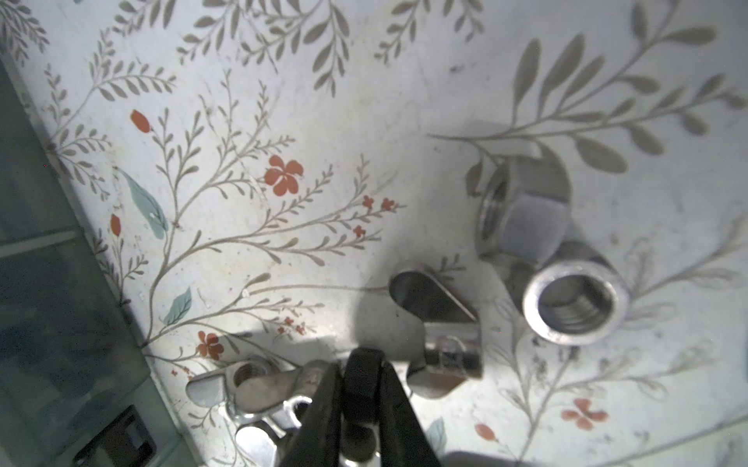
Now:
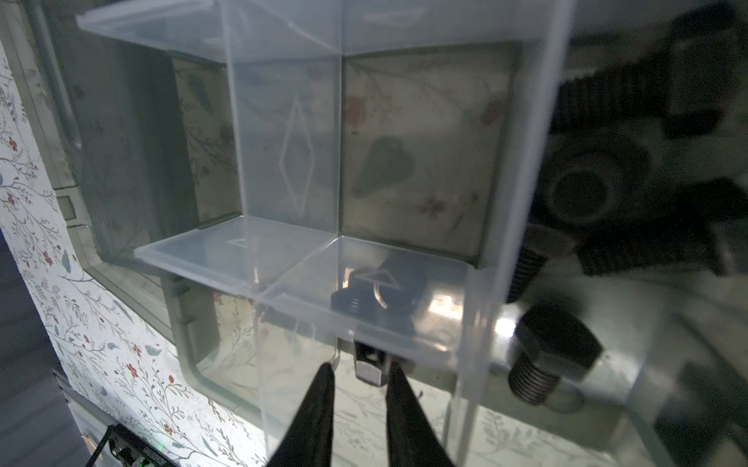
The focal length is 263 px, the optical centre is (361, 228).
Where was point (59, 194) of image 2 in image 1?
out of view
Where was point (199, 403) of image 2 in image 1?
out of view
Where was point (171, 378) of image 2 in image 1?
out of view
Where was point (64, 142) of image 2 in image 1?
out of view
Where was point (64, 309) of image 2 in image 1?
out of view
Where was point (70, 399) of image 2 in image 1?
out of view
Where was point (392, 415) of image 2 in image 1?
on the gripper
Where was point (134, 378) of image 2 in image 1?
out of view
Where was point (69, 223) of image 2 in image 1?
out of view
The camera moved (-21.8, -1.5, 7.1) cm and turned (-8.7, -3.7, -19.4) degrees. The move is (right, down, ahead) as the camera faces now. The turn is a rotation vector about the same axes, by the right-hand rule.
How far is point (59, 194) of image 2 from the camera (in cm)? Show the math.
In image 1: out of view, so can't triangulate
Estimated depth ≈ 22.5 cm
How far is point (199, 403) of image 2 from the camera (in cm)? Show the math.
In image 1: out of view, so can't triangulate
Estimated depth ≈ 25.7 cm
